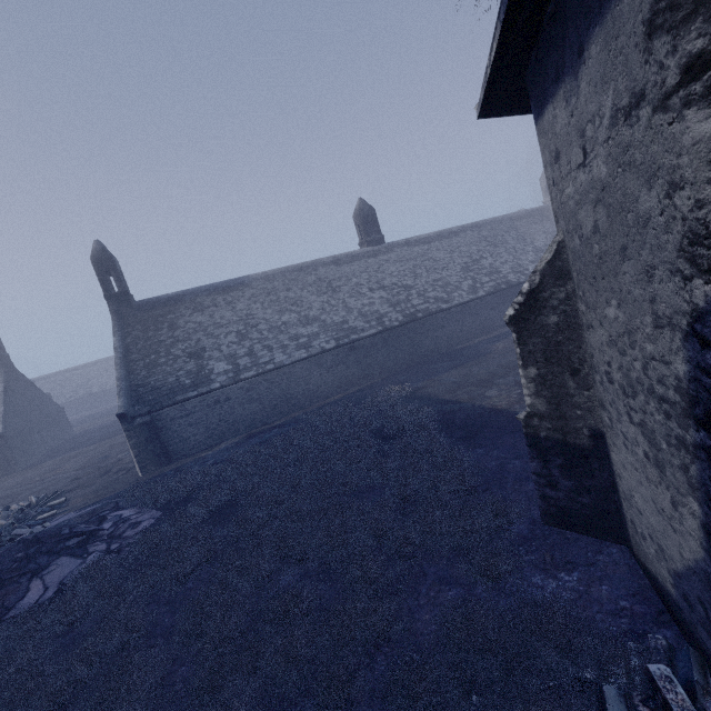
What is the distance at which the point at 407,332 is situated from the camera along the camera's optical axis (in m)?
23.7

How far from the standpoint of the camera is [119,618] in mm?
7148

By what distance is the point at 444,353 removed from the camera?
24.2 m

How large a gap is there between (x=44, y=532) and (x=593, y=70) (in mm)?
17391

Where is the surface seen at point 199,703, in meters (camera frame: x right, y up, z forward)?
(-2.26, -5.04, 5.15)

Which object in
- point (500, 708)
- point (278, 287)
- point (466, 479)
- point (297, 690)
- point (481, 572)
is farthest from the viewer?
point (278, 287)

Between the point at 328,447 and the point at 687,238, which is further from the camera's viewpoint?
the point at 328,447

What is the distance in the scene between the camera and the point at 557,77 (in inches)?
155

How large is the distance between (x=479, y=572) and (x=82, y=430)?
49297mm

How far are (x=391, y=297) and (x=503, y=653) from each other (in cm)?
2216

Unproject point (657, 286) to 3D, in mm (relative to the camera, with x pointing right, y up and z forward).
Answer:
(2544, 586, 2998)

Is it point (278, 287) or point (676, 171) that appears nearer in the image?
point (676, 171)

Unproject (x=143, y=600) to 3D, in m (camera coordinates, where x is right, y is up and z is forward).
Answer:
(-4.65, -5.39, 7.82)

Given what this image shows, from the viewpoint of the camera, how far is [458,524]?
6.93 metres

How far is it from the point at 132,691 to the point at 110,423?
138 ft

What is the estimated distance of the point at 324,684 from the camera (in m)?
4.86

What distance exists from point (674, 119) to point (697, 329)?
1.44 metres

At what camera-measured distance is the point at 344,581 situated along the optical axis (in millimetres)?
6426

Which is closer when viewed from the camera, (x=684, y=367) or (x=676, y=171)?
(x=676, y=171)

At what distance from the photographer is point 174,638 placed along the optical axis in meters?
6.29

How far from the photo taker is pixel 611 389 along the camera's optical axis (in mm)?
4684

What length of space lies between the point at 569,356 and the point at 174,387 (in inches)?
723

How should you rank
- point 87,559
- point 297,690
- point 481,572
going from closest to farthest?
point 297,690 < point 481,572 < point 87,559
